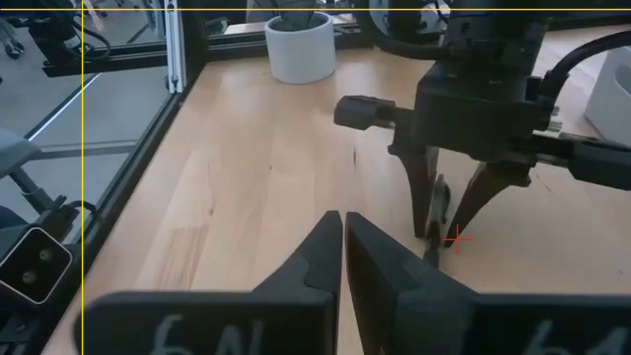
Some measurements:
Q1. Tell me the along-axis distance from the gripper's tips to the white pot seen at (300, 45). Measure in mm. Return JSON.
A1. {"result_mm": 382}

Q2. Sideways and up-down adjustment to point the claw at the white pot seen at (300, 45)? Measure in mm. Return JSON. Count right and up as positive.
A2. {"right_mm": -31, "up_mm": 73}

